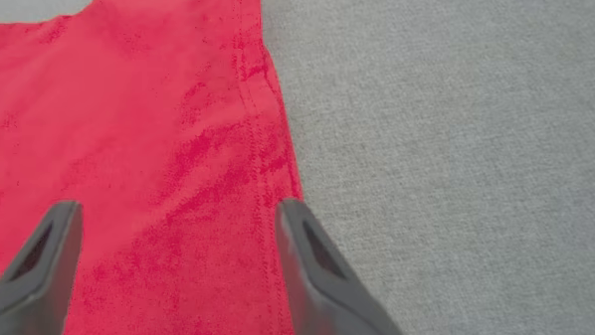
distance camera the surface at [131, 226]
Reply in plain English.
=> The surface at [131, 226] sits about 226 mm away.
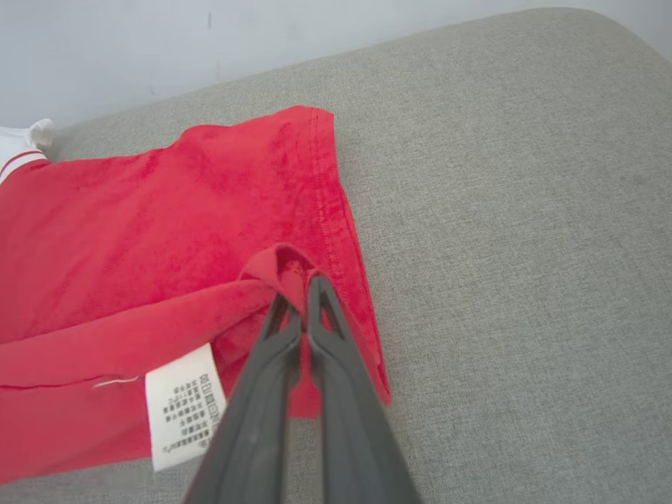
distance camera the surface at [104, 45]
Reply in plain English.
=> The surface at [104, 45] sits about 412 mm away.
